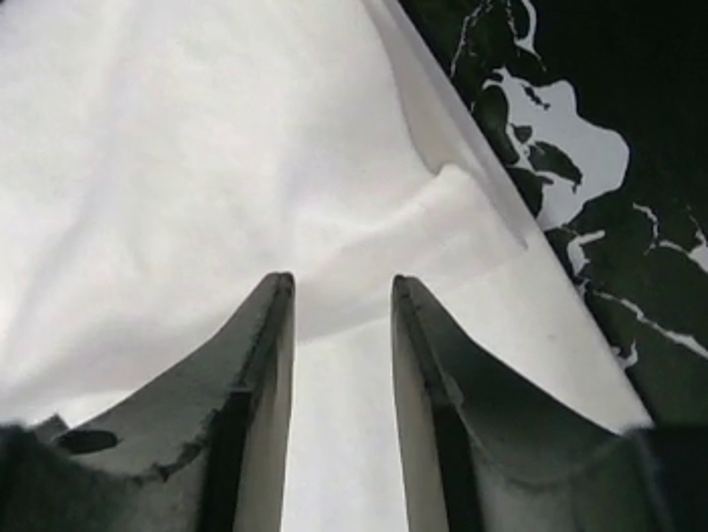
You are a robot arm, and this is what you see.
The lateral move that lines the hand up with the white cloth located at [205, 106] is 3.7cm to the left.
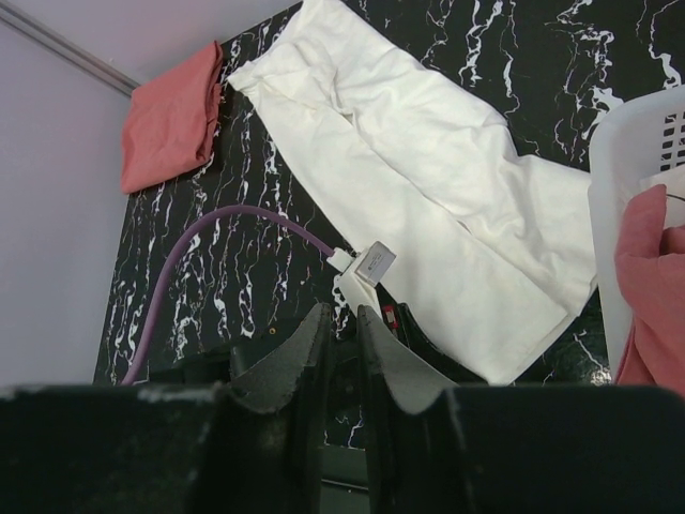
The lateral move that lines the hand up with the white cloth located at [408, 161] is 7.8cm to the right.
